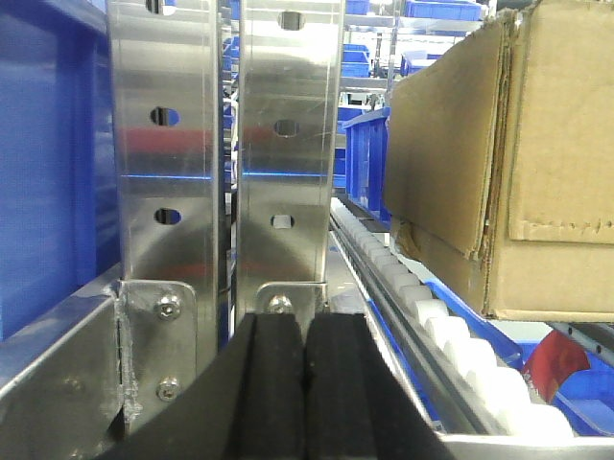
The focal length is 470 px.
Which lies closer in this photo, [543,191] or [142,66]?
[142,66]

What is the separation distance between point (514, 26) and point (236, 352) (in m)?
0.249

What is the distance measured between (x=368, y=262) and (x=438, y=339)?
0.706 feet

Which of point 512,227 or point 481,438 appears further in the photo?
point 512,227

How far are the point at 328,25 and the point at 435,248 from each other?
0.228 metres

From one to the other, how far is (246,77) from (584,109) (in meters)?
0.191

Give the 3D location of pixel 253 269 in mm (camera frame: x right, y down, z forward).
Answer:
(-22, 32, 248)

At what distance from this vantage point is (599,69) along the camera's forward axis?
26.3 cm

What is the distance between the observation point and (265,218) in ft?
0.789

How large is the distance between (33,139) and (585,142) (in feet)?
0.951

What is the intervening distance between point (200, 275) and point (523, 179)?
186mm

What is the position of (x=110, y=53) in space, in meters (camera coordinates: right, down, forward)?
(-0.082, -0.069, 0.211)

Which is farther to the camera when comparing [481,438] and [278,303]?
[278,303]

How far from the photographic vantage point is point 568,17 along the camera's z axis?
0.257m

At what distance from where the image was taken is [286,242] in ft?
0.803

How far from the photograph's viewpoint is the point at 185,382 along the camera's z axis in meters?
0.249

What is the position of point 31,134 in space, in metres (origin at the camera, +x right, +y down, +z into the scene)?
(-0.119, -0.033, 0.215)

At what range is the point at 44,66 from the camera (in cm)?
21.6

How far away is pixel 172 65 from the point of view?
0.691 feet

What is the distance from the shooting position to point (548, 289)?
276mm

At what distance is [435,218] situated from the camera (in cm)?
38.4
